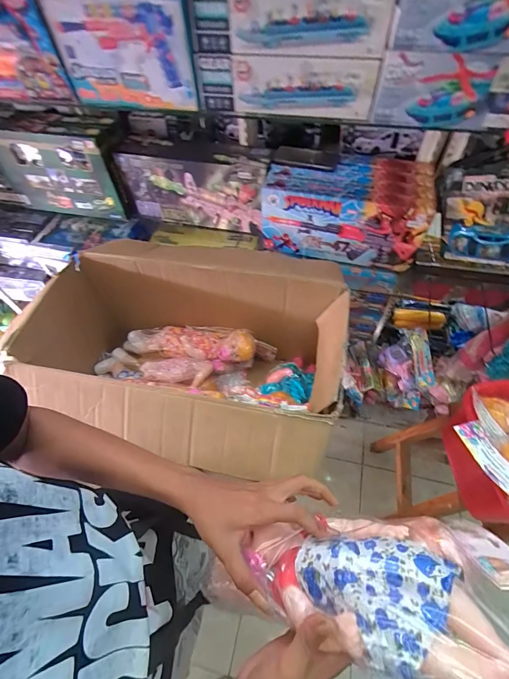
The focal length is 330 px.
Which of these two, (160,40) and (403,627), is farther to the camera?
(160,40)

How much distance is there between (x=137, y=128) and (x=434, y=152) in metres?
0.831

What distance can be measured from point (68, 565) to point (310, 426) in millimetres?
366

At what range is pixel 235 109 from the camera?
0.566 metres

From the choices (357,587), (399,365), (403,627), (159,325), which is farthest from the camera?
(399,365)

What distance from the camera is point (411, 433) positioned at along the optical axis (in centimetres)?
112.2

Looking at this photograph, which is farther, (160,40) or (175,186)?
(175,186)

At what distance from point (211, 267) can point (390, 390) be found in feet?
3.357

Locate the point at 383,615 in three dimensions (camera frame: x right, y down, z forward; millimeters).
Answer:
(107, 229, 271)

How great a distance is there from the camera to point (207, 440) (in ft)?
1.903

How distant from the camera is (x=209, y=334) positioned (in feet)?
2.925

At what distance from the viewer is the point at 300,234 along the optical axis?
0.880 m

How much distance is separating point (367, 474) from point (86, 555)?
1322 mm

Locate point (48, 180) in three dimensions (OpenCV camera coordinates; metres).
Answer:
(-0.632, -0.487, 0.997)

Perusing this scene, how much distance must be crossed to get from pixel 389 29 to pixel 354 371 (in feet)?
3.835

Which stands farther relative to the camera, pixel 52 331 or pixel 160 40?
pixel 52 331

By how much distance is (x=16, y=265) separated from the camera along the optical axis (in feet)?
3.931

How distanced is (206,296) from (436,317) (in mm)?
1228

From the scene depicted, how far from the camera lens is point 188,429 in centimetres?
58.5

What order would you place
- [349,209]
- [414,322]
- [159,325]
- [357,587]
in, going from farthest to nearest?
[414,322] > [159,325] > [349,209] > [357,587]

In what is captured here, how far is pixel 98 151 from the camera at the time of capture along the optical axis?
0.886 meters

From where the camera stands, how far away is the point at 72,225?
1.133 meters

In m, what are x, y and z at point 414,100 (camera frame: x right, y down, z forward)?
(0.248, -0.370, 0.505)
